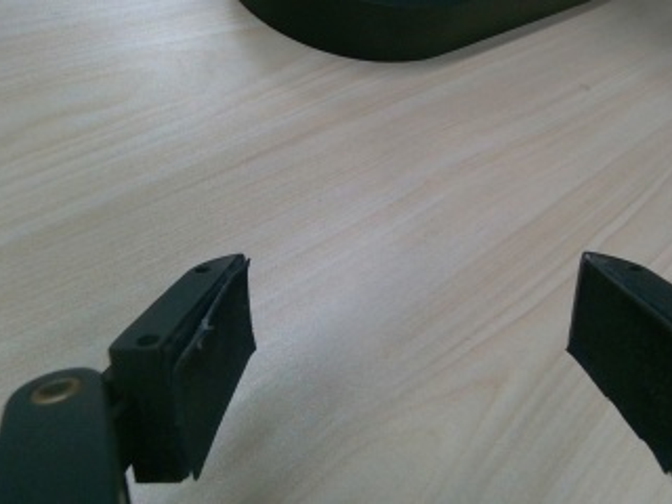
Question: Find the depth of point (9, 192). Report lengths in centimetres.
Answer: 15.8 cm

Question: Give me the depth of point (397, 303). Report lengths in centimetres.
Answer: 15.8 cm

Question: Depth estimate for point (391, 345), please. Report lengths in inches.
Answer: 5.9 in

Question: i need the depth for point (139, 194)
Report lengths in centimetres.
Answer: 16.5 cm

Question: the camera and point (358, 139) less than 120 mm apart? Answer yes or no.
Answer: no

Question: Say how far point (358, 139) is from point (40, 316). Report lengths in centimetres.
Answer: 12.9 cm

